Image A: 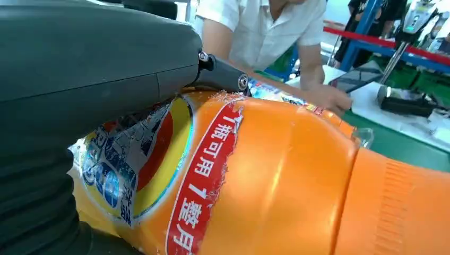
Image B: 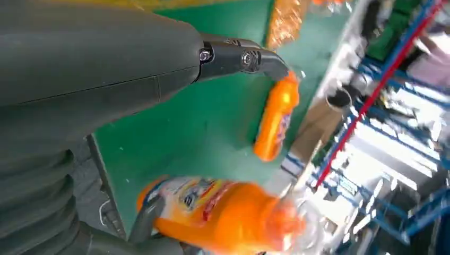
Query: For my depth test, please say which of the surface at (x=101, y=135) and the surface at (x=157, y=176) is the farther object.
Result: surface at (x=157, y=176)
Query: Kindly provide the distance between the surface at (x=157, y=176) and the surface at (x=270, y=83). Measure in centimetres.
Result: 33.9
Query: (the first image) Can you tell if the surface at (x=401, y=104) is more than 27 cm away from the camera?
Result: Yep.
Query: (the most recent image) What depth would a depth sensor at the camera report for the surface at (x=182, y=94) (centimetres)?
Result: 35.3
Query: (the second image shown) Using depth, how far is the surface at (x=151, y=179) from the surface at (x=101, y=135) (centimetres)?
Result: 15.9
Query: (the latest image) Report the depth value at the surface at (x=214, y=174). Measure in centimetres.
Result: 61.9
